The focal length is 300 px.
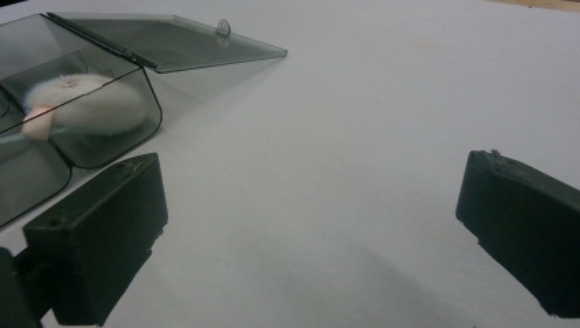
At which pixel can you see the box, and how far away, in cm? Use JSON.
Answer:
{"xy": [82, 129], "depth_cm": 15.9}

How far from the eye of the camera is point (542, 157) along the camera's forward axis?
0.160 metres

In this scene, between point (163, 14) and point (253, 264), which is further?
point (163, 14)

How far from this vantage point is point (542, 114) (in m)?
0.186

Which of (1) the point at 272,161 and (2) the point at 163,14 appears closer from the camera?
(1) the point at 272,161

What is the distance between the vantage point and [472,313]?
0.358 feet

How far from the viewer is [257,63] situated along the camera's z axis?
0.260 meters

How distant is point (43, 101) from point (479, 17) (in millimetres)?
368

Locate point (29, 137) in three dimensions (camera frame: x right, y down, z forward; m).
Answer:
(-0.126, -0.013, 0.143)

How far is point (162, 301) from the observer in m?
0.120

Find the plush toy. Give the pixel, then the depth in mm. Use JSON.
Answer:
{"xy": [74, 103], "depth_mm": 150}

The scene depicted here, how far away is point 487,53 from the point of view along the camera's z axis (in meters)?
0.243

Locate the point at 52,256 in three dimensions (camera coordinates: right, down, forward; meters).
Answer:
(-0.039, 0.015, 0.049)

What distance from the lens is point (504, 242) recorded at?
2.85 inches

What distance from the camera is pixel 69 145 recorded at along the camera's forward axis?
0.519ft

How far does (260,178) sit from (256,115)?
2.32 inches

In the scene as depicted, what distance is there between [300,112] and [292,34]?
0.133 m

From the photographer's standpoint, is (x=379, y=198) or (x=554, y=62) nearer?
(x=379, y=198)

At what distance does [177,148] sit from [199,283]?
9.2cm
